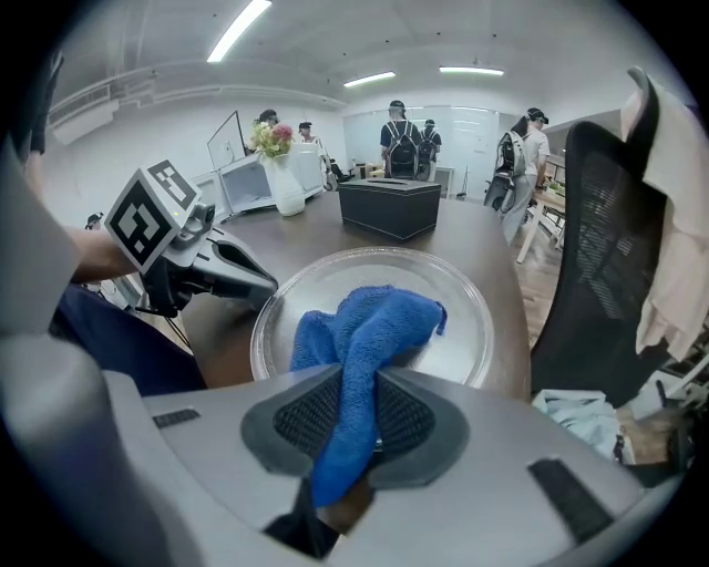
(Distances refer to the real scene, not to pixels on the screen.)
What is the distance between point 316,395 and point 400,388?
43mm

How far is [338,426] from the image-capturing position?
87 millimetres

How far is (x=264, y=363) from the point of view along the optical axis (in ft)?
0.46

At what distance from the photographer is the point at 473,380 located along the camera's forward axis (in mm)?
109

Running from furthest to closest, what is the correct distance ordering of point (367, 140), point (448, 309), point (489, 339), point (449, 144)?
point (367, 140) > point (449, 144) > point (448, 309) > point (489, 339)

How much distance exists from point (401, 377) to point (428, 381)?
15 mm

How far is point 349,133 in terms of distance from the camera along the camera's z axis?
395.8 cm

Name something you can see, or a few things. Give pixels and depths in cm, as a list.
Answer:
- blue cloth (371, 322): 11.0 cm

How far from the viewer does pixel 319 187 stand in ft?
2.60

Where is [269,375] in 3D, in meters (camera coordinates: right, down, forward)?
(-0.081, 0.085, 0.131)

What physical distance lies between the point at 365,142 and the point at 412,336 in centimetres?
555.7

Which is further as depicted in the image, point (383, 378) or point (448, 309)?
point (448, 309)

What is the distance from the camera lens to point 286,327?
6.93 inches

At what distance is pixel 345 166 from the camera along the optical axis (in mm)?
4591

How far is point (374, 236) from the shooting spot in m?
0.34

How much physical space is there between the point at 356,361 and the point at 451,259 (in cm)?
23.6

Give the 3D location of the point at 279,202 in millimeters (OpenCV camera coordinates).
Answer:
(-273, -281, 515)

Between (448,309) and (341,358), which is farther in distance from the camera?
(448,309)
